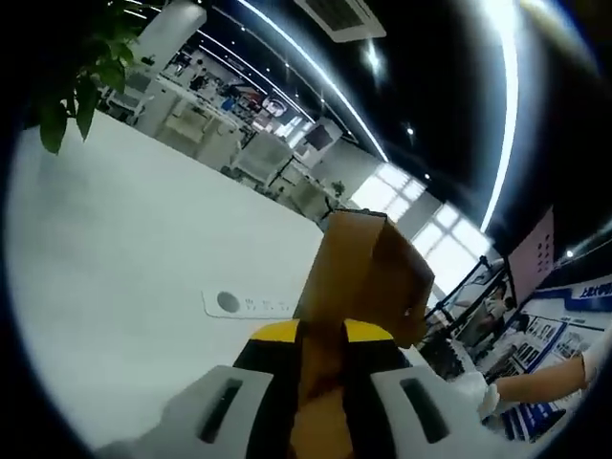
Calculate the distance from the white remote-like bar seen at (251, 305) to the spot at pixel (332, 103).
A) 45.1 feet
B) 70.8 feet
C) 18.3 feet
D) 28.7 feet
C)

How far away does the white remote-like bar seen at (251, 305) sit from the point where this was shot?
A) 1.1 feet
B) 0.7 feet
A)

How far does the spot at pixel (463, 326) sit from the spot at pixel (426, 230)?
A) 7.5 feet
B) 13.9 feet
B)

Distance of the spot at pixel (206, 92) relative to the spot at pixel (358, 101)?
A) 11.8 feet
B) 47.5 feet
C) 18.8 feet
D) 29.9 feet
A)

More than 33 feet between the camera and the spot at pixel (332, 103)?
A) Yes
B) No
B)

